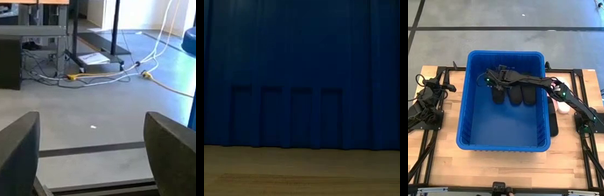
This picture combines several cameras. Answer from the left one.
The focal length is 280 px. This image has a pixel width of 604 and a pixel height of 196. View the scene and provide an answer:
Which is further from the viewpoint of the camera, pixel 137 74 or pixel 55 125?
pixel 137 74

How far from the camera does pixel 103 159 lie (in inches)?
71.14

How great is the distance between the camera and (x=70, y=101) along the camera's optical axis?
2571mm

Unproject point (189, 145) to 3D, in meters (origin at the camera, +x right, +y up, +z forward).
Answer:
(0.024, -0.013, 0.081)

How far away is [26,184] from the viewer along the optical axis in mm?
87

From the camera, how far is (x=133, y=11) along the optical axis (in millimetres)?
5235

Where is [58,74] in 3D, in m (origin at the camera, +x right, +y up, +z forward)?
(-0.434, 0.255, 3.074)

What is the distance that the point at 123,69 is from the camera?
11.291 feet

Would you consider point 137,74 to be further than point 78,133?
Yes

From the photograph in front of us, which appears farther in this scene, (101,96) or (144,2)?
(144,2)

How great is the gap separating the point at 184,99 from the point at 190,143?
2911 mm

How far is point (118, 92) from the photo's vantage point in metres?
2.893

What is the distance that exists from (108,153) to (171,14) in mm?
4207

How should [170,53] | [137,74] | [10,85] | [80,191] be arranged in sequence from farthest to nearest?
[170,53] → [137,74] → [10,85] → [80,191]

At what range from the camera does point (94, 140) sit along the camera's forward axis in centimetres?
200.0

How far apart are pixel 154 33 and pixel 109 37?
1.049 meters

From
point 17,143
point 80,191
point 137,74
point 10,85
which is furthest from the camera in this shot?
point 137,74

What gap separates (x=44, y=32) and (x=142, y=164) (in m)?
1.712

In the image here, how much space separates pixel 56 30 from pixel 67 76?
20.33 inches

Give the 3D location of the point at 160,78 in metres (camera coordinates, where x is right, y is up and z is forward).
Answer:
(0.709, 0.233, 3.379)

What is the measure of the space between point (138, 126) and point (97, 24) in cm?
359.4

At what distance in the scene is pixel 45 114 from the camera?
228.1 cm

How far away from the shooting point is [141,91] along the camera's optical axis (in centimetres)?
295.2
